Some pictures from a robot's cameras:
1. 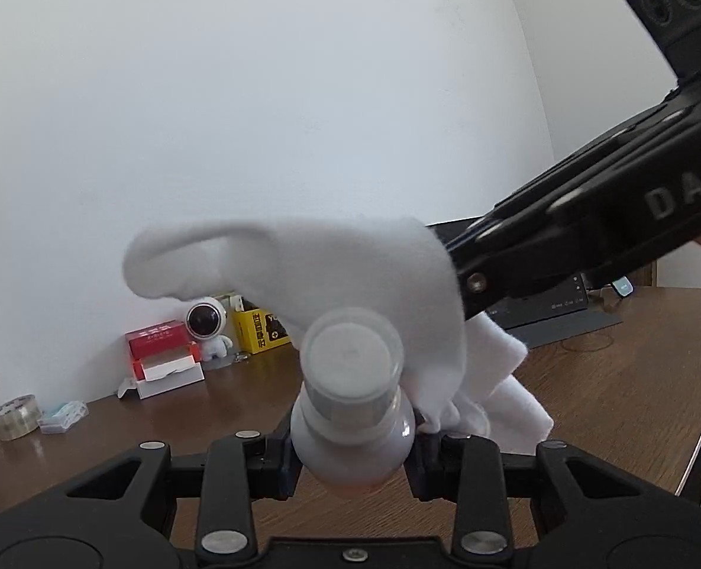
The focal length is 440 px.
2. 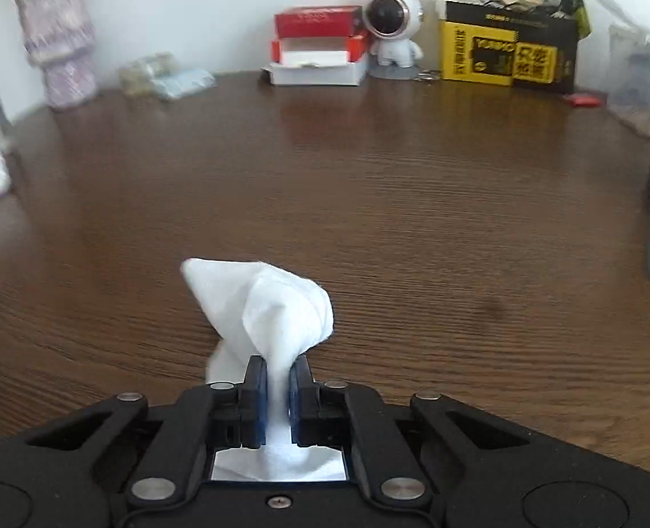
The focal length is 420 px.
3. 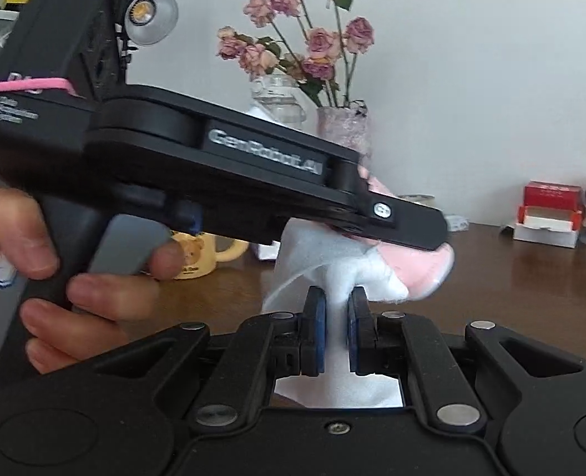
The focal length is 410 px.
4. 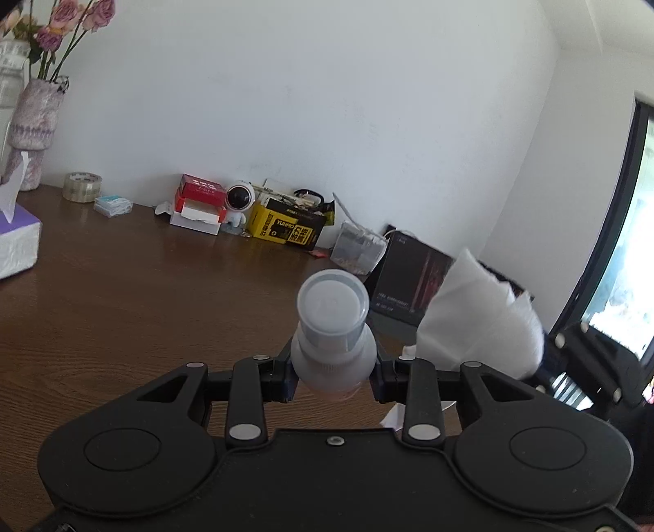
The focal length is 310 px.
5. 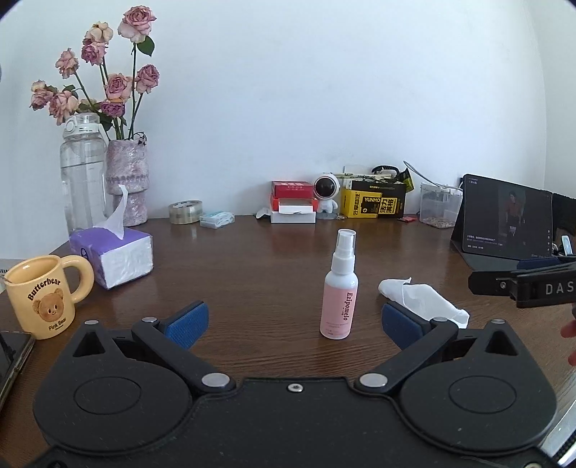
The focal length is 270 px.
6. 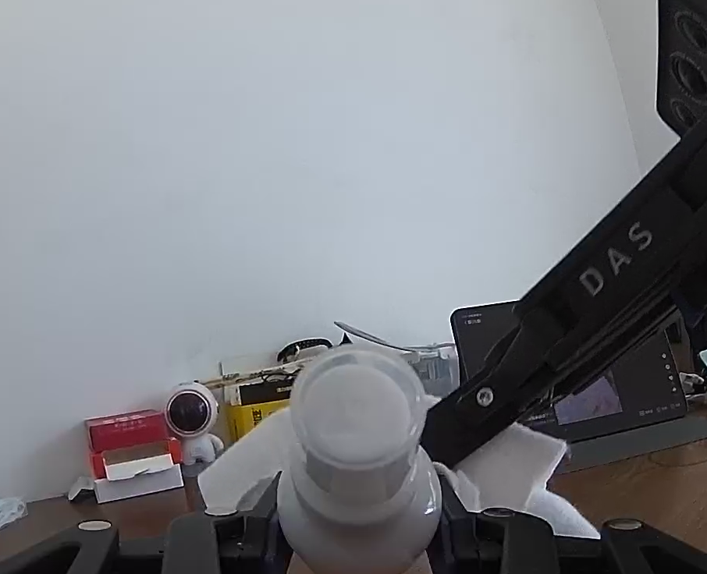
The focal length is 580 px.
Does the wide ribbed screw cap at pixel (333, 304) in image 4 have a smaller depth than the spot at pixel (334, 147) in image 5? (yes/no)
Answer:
yes
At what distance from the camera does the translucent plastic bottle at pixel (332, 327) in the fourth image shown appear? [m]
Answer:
0.086m
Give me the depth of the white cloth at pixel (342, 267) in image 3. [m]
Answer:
0.131m
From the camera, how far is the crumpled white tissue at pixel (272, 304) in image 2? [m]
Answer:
0.139m
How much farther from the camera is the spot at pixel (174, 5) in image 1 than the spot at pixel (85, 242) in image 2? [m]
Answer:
0.476m
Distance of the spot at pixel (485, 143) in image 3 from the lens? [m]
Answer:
0.773m
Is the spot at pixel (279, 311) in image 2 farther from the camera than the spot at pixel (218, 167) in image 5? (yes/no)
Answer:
no
